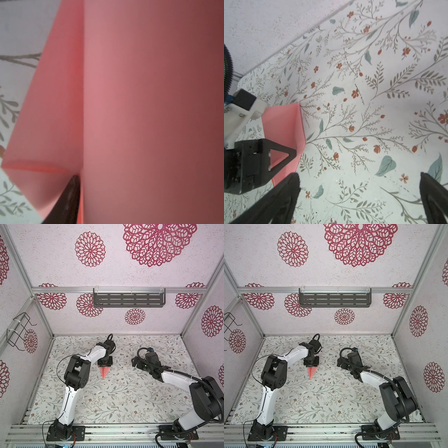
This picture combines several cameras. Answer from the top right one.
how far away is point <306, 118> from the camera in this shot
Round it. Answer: Point <306, 118> appears at a camera distance of 30 centimetres.
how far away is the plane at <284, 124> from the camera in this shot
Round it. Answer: The plane at <284, 124> appears at a camera distance of 30 centimetres.
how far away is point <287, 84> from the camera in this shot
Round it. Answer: Point <287, 84> appears at a camera distance of 39 centimetres.
